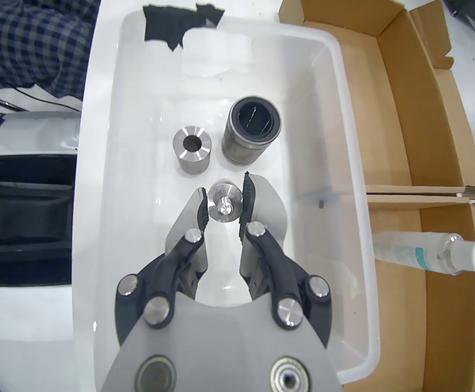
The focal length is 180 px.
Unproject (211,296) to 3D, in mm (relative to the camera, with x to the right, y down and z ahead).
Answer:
(-21, 125, 201)

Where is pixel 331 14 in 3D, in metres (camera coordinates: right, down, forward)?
(0.174, -0.294, 0.274)

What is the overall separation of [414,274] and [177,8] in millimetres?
432

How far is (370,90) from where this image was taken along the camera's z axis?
0.913 ft

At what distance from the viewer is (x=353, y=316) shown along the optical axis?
13.4cm

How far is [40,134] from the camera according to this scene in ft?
1.342

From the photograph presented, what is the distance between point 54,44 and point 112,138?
0.334 meters

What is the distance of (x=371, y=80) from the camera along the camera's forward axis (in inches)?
11.13

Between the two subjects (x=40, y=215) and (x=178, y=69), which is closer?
(x=178, y=69)

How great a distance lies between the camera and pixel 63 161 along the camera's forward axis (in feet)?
1.385

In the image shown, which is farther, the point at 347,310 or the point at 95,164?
the point at 95,164

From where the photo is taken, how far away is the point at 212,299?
20.0 cm

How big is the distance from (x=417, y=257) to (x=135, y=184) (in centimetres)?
29.4

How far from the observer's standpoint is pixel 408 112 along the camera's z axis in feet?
0.854

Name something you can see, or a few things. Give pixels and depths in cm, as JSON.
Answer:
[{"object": "stud", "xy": [225, 207], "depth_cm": 12.2}, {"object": "tub", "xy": [348, 148], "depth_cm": 14.4}]

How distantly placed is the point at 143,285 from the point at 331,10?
0.440 m

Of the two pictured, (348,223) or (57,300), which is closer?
(348,223)

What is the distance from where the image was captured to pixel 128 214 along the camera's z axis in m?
0.149
